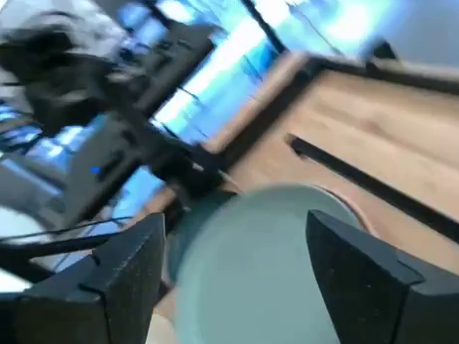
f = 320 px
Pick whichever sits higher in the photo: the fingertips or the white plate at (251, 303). The fingertips.
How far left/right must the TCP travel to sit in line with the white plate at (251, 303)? Right by 0.030 m.
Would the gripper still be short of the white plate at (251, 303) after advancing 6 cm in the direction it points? Yes.
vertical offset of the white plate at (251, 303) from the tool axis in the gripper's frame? Down by 0.159 m.
